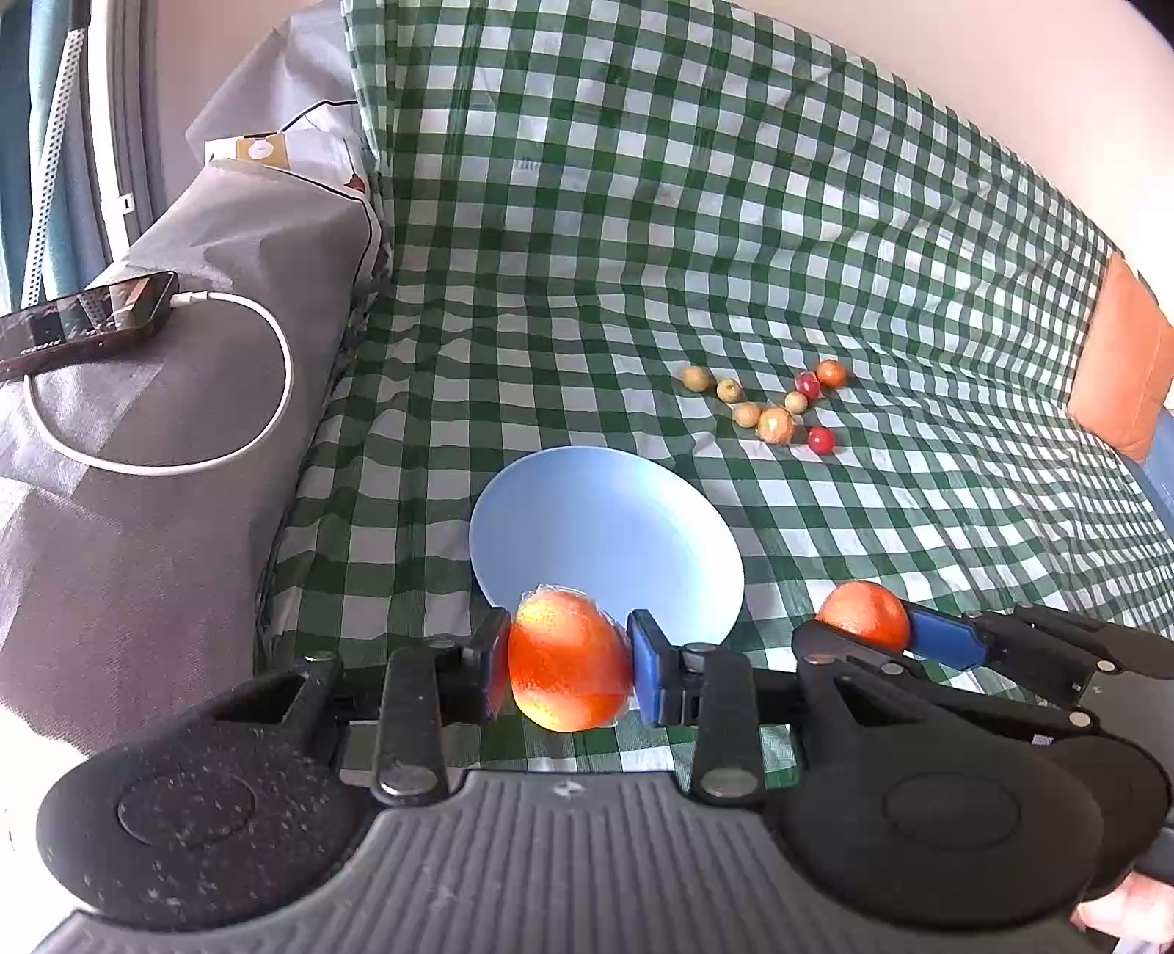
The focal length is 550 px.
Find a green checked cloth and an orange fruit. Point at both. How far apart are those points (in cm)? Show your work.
Green checked cloth: at (617, 194), depth ~ 58.1 cm
Orange fruit: at (569, 657), depth ~ 12.6 cm
Difference in the image plane ~ 39.5 cm
Depth difference = 58.1 - 12.6 = 45.5 cm
Straight-line distance = sqrt(difference in the image plane**2 + depth difference**2) = sqrt(39.5**2 + 45.5**2) = 60.3 cm
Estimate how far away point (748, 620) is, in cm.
37.0
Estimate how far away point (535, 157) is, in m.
0.539
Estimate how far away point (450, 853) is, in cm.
4.7
